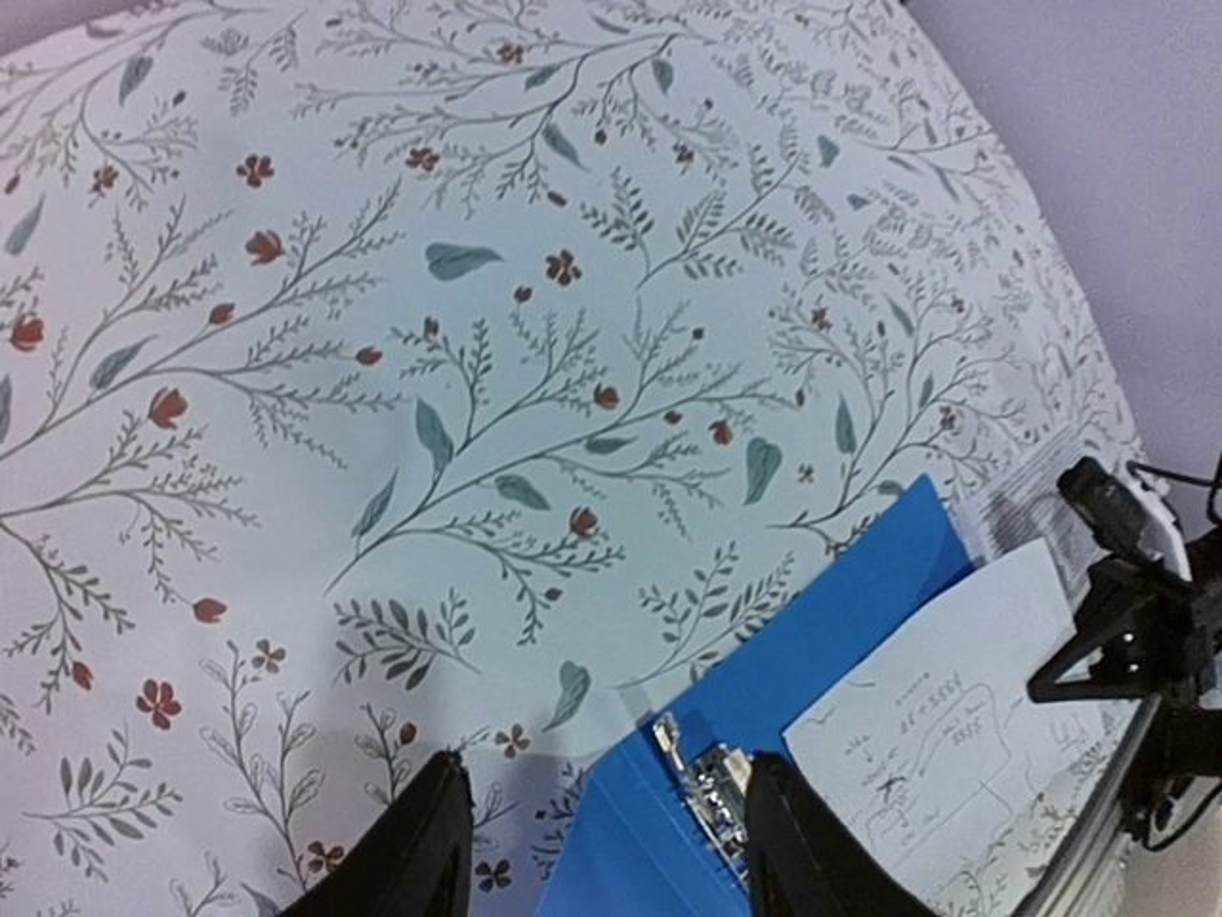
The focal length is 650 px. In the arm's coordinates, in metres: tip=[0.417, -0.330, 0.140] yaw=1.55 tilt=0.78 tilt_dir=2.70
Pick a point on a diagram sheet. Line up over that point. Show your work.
Diagram sheet: pixel (961, 782)
Spot straight below the gripper: (457, 688)
Error right in the image ≈ 0.262 m
Error up in the image ≈ -0.073 m
Image right, in the arm's axes = (cos(yaw), sin(yaw)) = (cos(1.55), sin(1.55)) = (0.021, 1.000)
Image up, in the arm's axes = (-sin(yaw), cos(yaw)) = (-1.000, 0.021)
Move = error right * image right + error up * image up = 0.262 * (0.021, 1.000) + (-0.073) * (-1.000, 0.021) = (0.079, 0.260) m
Goal = tip + move = (0.417, -0.330) + (0.079, 0.260) = (0.496, -0.070) m
Distance to move = sqrt(0.079^2 + 0.260^2) = 0.272 m
Lined up already (within 0.02 m)? 0.272 >= 0.02, so no
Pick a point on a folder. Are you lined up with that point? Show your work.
Folder: pixel (638, 858)
Spot straight below the gripper: (457, 688)
Error right in the image ≈ 0.068 m
Error up in the image ≈ -0.071 m
Image right, in the arm's axes = (cos(yaw), sin(yaw)) = (cos(1.55), sin(1.55)) = (0.021, 1.000)
Image up, in the arm's axes = (-sin(yaw), cos(yaw)) = (-1.000, 0.021)
Move = error right * image right + error up * image up = 0.068 * (0.021, 1.000) + (-0.071) * (-1.000, 0.021) = (0.072, 0.067) m
Goal = tip + move = (0.417, -0.330) + (0.072, 0.067) = (0.489, -0.263) m
Distance to move = sqrt(0.072^2 + 0.067^2) = 0.098 m
Lined up (within 0.02 m)? 0.098 >= 0.02, so no
